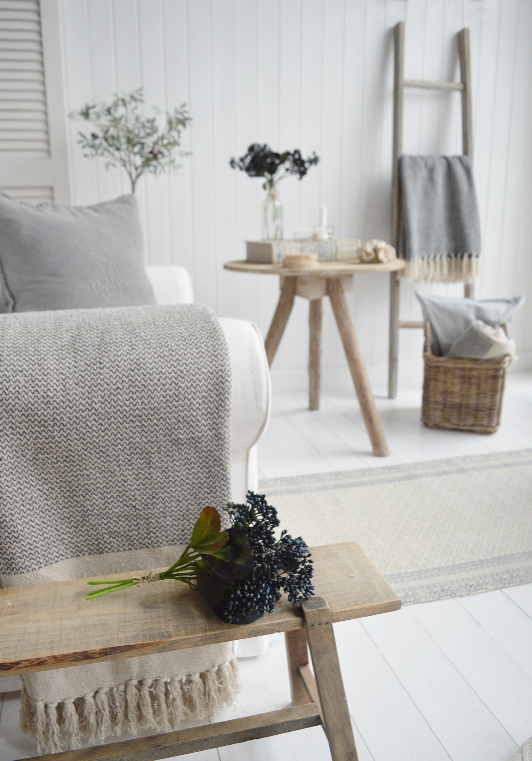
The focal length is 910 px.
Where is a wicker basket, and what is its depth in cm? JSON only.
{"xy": [462, 391], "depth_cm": 323.8}
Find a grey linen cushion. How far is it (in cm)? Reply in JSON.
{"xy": [463, 316], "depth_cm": 328.9}
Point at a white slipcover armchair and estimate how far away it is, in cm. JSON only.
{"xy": [243, 397], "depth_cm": 193.8}
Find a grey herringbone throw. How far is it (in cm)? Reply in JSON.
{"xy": [438, 218], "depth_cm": 361.7}
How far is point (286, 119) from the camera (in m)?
3.524
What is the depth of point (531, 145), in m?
3.845
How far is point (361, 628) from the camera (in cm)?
227.0
